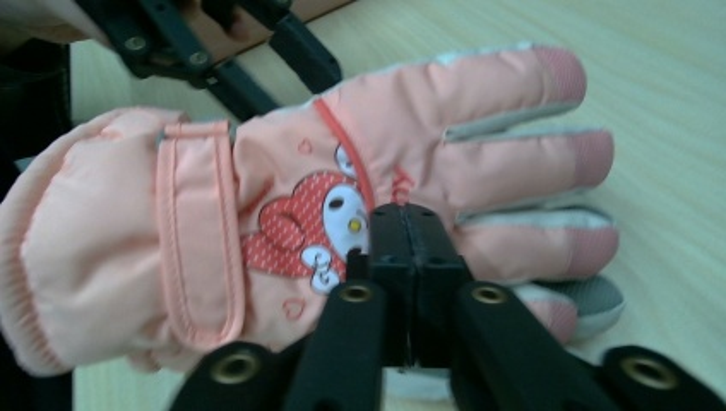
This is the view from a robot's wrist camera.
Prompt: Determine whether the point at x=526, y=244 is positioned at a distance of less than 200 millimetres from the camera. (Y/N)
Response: Y

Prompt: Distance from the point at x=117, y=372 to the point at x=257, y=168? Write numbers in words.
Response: one hundred fifty-four millimetres

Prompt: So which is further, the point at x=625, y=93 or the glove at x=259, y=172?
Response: the point at x=625, y=93

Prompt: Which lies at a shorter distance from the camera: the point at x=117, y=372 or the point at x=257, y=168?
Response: the point at x=257, y=168

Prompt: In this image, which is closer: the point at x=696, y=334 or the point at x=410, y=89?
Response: the point at x=410, y=89

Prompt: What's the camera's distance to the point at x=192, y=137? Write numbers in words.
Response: one hundred twenty-one millimetres

